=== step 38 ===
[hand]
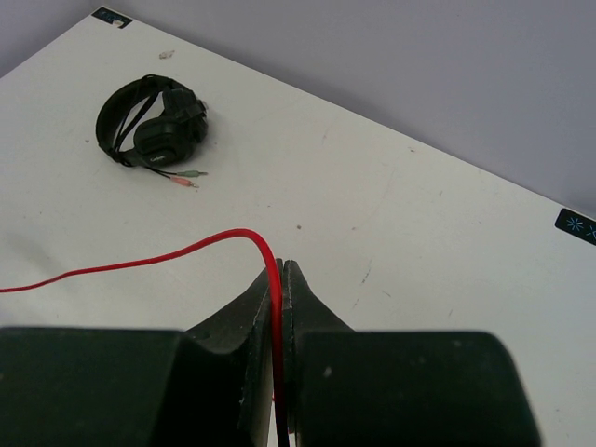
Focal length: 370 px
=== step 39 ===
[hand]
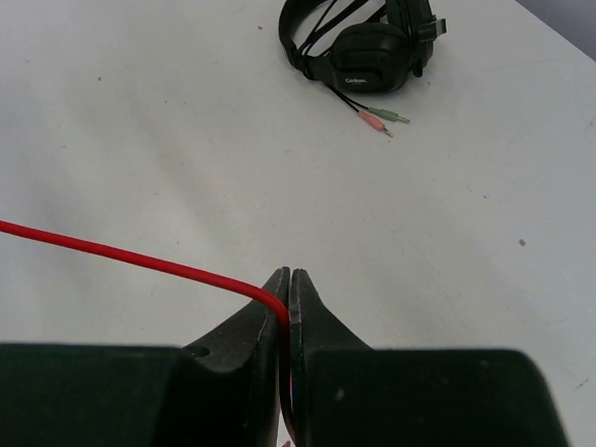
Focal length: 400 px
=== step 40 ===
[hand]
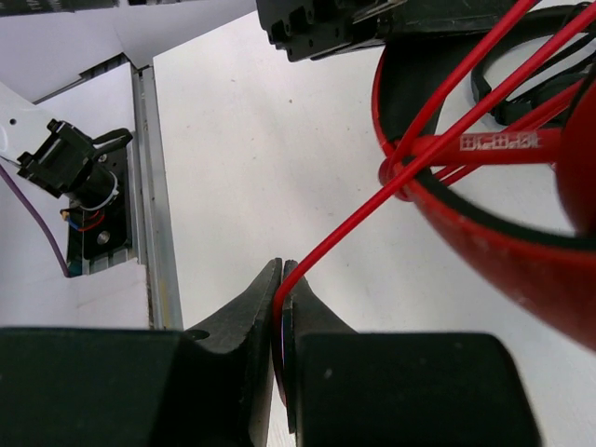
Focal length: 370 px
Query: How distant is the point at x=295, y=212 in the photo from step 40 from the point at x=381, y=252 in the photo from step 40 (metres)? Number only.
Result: 0.114
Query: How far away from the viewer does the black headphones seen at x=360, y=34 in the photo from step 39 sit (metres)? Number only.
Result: 0.406
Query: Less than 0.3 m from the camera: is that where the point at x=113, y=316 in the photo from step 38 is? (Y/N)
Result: N
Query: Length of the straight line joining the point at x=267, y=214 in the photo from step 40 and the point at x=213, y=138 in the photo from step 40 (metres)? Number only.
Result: 0.167
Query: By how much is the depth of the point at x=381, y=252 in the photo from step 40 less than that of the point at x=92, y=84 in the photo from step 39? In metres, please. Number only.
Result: 0.126
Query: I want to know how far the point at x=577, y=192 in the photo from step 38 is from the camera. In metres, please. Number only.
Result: 0.457
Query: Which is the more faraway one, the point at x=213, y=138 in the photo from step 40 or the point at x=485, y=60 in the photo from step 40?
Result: point at x=213, y=138 in the photo from step 40
